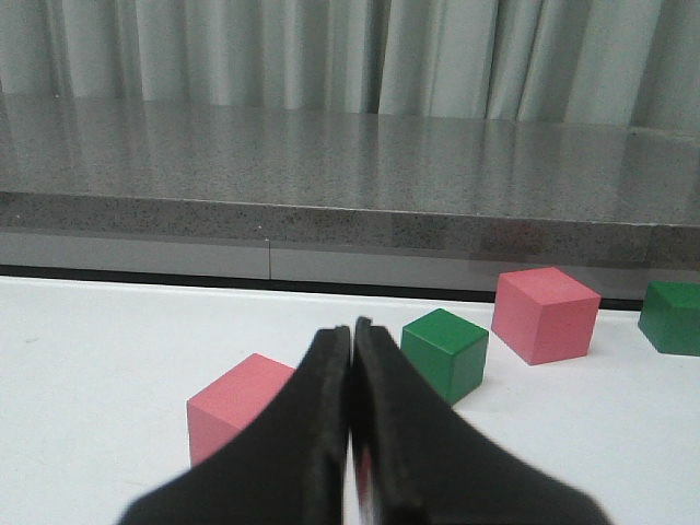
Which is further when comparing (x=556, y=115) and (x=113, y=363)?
(x=556, y=115)

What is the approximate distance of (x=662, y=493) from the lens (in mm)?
338

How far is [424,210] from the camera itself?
53.2cm

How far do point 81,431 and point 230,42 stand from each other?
0.897m

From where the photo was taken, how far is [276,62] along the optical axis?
113.9 cm

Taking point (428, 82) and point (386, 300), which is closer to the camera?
point (386, 300)

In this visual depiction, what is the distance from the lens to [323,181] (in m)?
0.618

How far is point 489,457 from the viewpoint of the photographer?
0.069m

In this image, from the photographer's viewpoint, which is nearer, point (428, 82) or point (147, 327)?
point (147, 327)

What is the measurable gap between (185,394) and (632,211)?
464 mm

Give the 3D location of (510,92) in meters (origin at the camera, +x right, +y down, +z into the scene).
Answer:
(0.330, -0.302, 1.118)

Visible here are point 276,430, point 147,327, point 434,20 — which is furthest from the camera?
point 434,20

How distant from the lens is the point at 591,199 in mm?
588

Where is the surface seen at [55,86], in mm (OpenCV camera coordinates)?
(-635, -325, 1163)

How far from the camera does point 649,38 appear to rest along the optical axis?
1.058m

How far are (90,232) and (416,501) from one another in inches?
22.30

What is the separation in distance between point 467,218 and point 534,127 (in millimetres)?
608

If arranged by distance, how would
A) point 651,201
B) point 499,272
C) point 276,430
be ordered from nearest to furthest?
point 276,430 → point 499,272 → point 651,201

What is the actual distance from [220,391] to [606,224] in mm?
393

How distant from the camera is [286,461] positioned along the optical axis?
68mm

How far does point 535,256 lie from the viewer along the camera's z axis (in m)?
0.538

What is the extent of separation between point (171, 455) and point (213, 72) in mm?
916

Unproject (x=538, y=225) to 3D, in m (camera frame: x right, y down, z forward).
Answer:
(0.183, -0.012, 0.523)
